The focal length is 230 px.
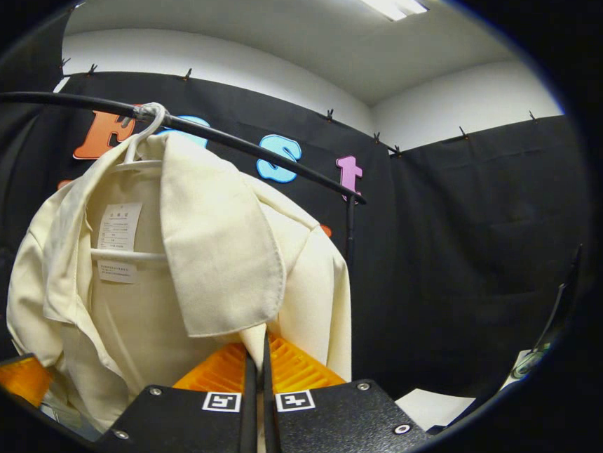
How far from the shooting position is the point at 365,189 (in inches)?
46.28

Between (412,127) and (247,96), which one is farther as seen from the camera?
(412,127)

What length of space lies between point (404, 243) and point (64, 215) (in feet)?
4.614

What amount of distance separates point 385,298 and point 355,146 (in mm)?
985

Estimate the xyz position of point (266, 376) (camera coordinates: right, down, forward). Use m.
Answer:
(-0.012, 0.080, 0.083)

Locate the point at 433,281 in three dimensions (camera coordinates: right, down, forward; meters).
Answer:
(0.745, 0.327, 1.044)

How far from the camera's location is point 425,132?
5.029 feet

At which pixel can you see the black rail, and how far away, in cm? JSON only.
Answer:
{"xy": [238, 143], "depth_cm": 28.6}

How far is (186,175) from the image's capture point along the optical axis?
14.2 centimetres

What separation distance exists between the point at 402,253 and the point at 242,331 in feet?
4.253

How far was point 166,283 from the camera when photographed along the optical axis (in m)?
0.175

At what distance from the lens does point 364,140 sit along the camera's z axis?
4.074 feet

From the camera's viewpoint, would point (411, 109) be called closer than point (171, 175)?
No

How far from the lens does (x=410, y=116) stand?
167.1 cm

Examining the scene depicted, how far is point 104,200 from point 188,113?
800mm

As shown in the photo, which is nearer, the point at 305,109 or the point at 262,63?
the point at 305,109

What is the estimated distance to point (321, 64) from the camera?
166.3 cm

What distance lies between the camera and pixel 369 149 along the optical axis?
49.28 inches

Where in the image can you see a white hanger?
(160,115)
